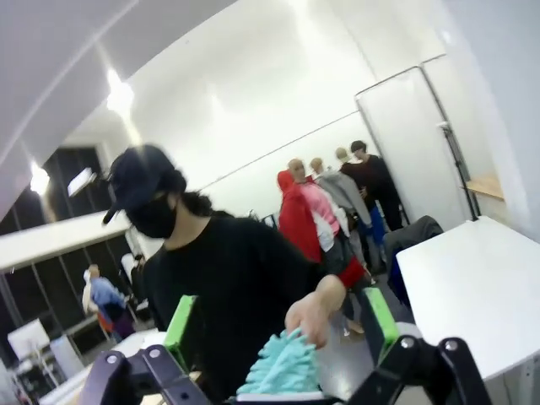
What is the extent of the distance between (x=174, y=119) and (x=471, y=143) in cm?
581.1

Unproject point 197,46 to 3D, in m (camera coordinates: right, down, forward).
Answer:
(-1.597, -3.643, 5.931)

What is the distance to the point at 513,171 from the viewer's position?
3.557ft

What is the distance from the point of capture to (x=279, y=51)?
563.6 centimetres

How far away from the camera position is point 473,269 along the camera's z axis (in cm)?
99.2

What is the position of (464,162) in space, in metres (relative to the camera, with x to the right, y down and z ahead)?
(2.387, -0.599, 3.167)

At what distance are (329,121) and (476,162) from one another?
319.6 centimetres

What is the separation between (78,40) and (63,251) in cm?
725.1

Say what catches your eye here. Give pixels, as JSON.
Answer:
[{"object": "duster", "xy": [283, 367]}]

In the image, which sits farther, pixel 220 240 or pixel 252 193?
pixel 252 193

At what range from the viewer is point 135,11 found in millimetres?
1219

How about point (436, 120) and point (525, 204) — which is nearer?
point (525, 204)

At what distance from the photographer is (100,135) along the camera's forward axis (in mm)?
7050

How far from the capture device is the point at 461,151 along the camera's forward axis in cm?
315.0

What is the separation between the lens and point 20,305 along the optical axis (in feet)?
16.868

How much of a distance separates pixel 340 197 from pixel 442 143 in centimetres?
149.6

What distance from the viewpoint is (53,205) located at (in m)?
6.544
